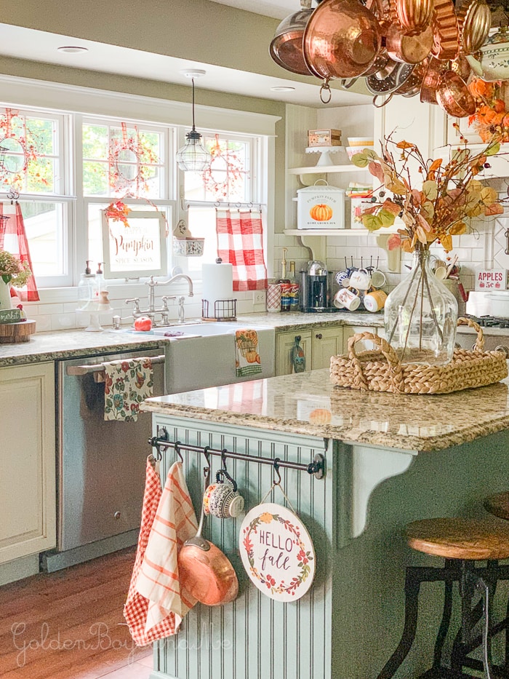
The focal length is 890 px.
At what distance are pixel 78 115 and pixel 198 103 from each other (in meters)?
0.88

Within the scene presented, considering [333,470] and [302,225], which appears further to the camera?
[302,225]

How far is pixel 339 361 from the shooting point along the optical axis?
9.46 ft

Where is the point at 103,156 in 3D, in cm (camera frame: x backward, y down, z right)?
(-510, -105, -87)

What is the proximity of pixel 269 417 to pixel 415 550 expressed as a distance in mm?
692

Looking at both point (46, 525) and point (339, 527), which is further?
point (46, 525)

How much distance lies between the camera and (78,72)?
4.80 meters

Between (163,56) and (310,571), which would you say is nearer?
(310,571)

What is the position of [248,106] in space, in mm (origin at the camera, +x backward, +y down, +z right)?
(-5801, -1519, -40)

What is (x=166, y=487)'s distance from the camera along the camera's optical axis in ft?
8.40

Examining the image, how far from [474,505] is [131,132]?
3233mm

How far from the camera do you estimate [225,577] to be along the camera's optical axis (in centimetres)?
251

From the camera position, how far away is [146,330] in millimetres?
4797

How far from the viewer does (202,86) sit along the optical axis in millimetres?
5438

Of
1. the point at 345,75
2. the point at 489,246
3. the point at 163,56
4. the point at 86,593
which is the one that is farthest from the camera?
the point at 489,246

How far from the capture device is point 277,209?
6.13m

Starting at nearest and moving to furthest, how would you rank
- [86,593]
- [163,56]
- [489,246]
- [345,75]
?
[345,75] < [86,593] < [163,56] < [489,246]

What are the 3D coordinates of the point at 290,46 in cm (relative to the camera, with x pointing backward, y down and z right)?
(-250, -82, 10)

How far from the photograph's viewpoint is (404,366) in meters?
2.78

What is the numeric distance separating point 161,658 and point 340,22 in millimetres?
1932

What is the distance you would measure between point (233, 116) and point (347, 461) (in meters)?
3.77

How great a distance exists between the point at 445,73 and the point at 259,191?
3355 millimetres

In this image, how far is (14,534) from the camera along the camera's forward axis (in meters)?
3.83
